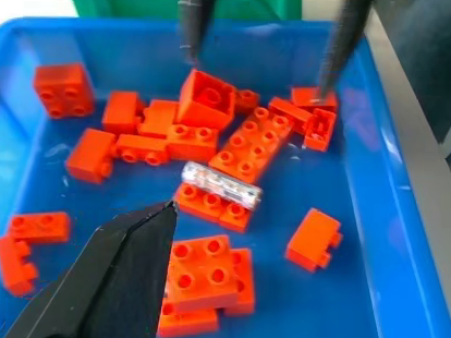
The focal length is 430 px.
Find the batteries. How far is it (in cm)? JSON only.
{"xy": [222, 184], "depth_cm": 23.9}
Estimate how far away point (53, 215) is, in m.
0.23
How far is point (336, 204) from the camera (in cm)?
26.3
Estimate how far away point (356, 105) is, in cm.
26.2
